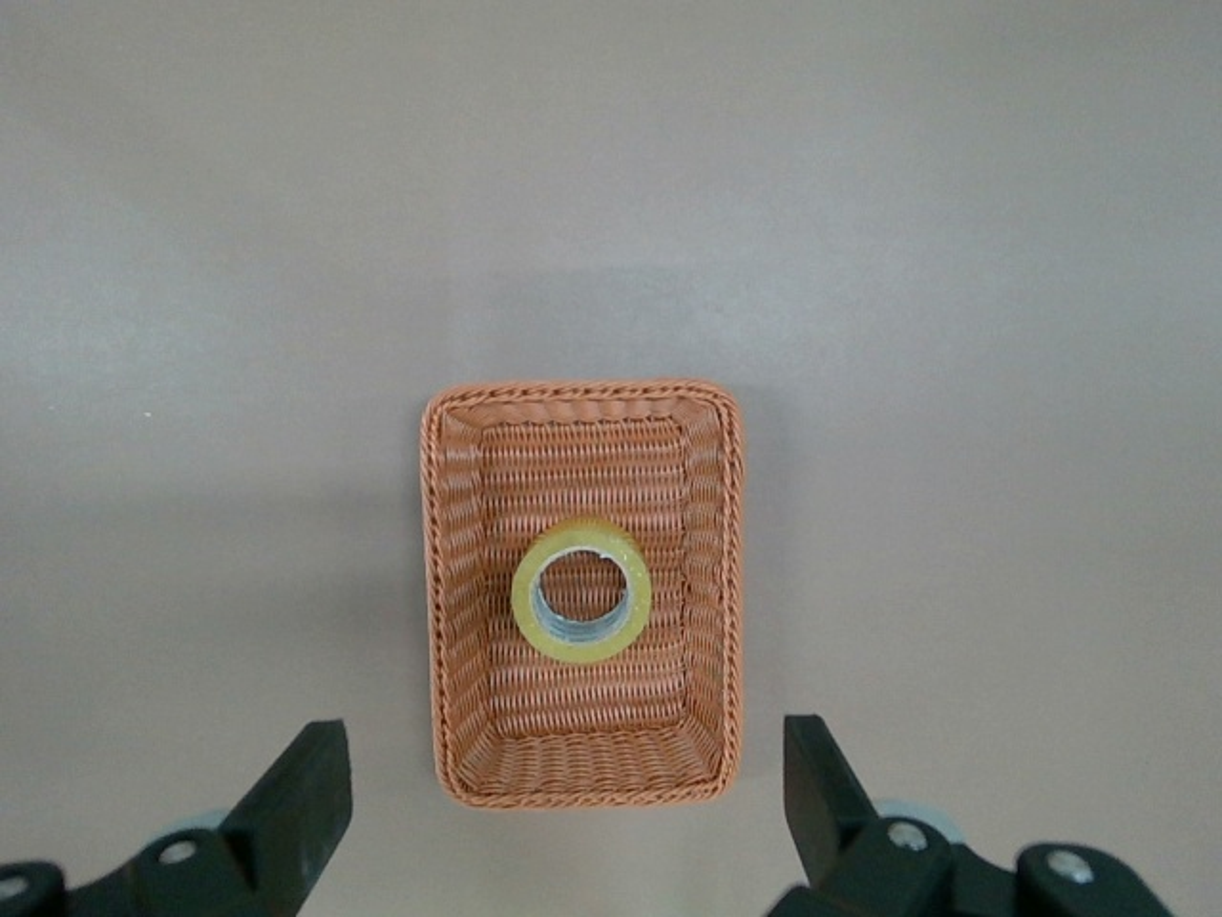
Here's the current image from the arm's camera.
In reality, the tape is 0.109 metres wide.
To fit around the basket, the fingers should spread 0.244 metres.
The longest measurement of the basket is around 0.345 metres.
